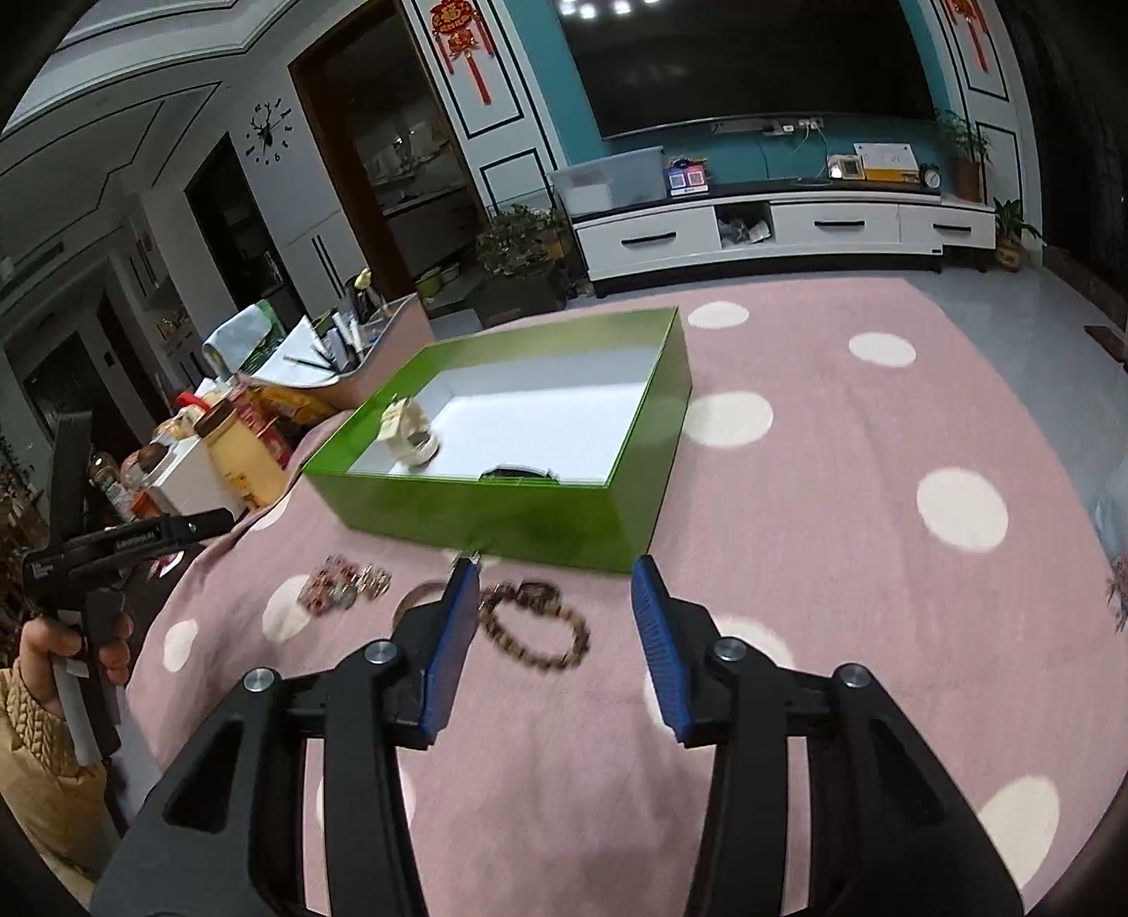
quick depth q: does the green box at pixel [494, 508] need to go farther from the cam or closer to the cam to get to the pale watch at pixel [409, 434]?
Answer: farther
Across the image, toward the TV cabinet at pixel [776, 233], which way does the pale watch at pixel [409, 434] need to go? Left or right?
Answer: right
Quick one: in the image, is the TV cabinet at pixel [776, 233] right of the green box at pixel [494, 508] or left of it?
Answer: right
